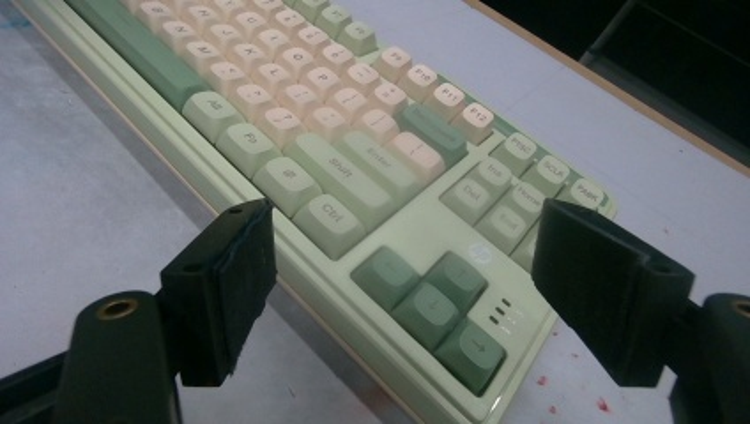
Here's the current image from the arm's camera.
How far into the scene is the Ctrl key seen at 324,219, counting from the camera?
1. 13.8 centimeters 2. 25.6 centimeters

1. 13.8 centimeters

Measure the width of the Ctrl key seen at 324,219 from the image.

2.3 centimeters

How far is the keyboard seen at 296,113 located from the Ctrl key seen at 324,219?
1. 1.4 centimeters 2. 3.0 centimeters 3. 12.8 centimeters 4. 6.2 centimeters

4. 6.2 centimeters

